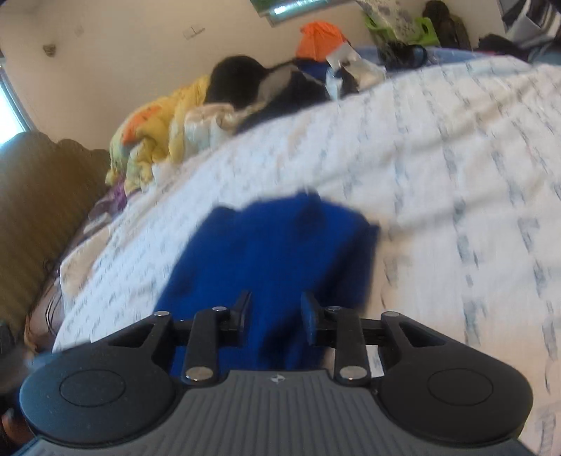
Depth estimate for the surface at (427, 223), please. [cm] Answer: Its depth is about 22.3 cm.
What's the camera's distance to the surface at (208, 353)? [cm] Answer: Roughly 6.5 cm from the viewpoint.
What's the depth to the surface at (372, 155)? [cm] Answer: That's 34.6 cm.
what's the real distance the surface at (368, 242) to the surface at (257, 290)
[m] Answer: 0.105 m or so.
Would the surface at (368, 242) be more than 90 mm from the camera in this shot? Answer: Yes.
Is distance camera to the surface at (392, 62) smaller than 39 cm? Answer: No.
